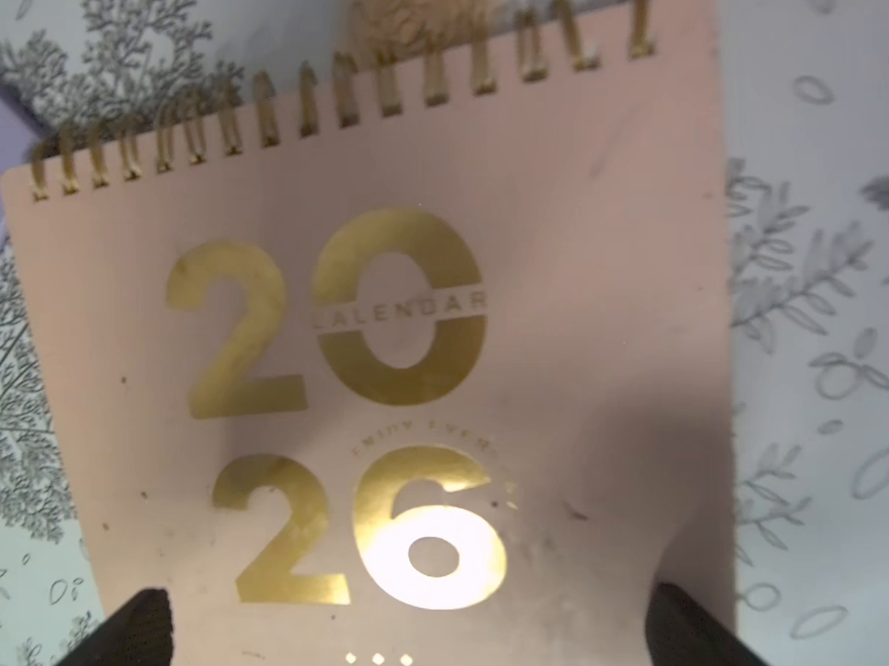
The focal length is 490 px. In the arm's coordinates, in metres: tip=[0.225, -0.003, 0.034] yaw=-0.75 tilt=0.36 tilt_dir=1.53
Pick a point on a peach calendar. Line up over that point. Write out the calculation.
Peach calendar: at (375, 386)
Where the gripper would land: (416, 575)
Offset right in the image ≈ -0.008 m
Offset up in the image ≈ 0.040 m
Image right, in the arm's axes = (cos(yaw), sin(yaw)) = (cos(-0.75), sin(-0.75)) = (0.732, -0.682)
Image up, in the arm's axes = (-sin(yaw), cos(yaw)) = (0.682, 0.732)
Move = offset right × image right + offset up × image up = -0.008 × (0.732, -0.682) + 0.040 × (0.682, 0.732) = (0.021, 0.035) m
Goal = tip + move = (0.225, -0.003) + (0.021, 0.035) = (0.246, 0.032) m
Distance to move = √(0.021² + 0.035²) = 0.041 m
Lined up to begin with (within 0.02 m)? 0.041 ≥ 0.02, so no
